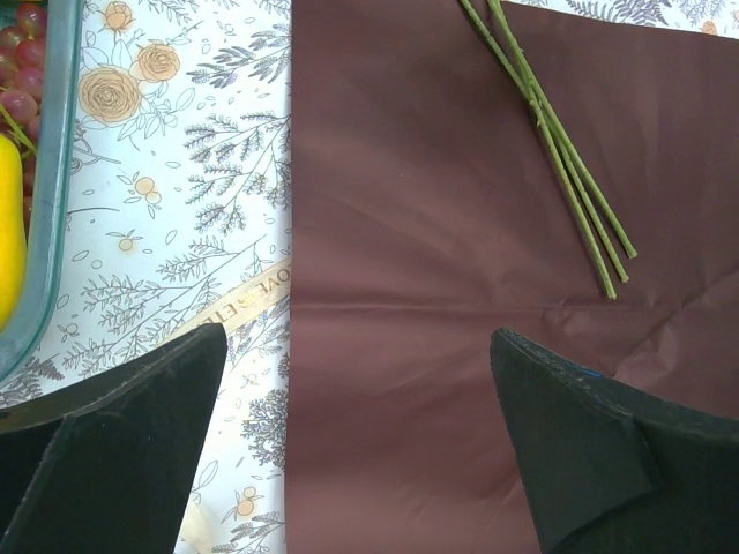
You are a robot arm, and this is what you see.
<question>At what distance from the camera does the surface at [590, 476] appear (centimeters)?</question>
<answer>8.5</answer>
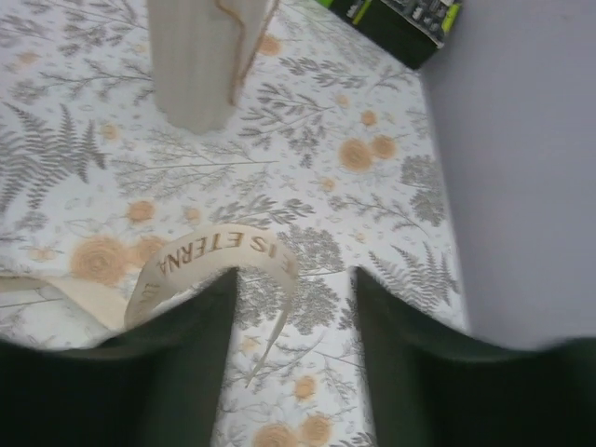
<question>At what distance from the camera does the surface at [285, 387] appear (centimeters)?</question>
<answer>33.3</answer>
